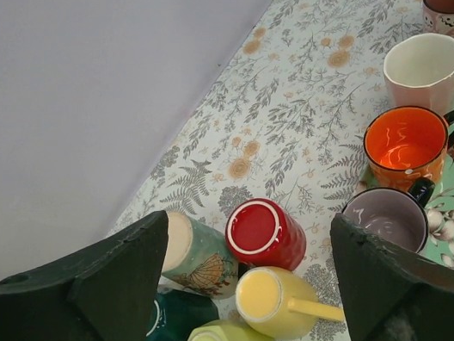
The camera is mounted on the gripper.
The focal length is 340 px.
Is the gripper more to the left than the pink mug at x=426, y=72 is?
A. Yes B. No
A

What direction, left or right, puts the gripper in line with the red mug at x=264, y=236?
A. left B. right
B

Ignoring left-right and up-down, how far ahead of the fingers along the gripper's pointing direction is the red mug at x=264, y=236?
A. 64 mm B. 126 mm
B

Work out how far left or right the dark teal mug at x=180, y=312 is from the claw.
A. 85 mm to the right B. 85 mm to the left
B

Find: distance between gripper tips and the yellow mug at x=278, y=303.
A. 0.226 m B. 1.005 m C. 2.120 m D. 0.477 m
A

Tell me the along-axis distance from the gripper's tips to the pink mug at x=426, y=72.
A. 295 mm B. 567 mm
A

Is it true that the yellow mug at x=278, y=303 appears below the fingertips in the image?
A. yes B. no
A

